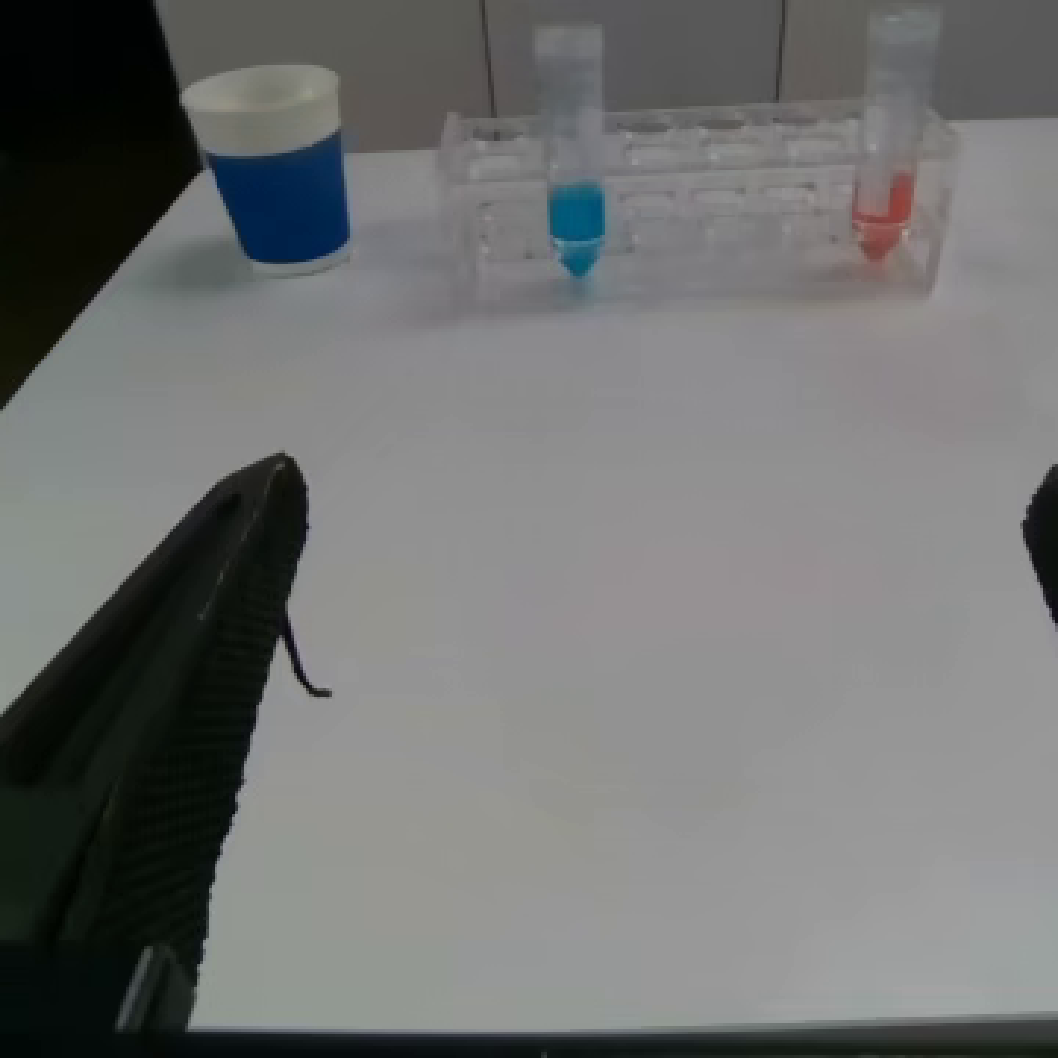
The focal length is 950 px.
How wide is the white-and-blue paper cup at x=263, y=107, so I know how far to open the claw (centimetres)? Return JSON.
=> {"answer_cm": 6.3}
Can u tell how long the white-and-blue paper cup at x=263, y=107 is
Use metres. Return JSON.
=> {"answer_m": 0.105}
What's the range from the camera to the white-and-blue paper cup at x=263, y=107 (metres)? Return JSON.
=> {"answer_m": 0.449}
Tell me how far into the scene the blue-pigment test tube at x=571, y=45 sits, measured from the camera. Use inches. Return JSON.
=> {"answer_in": 16.3}
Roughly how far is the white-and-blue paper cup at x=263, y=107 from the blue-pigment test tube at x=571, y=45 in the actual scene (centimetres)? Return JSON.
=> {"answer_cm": 15.2}
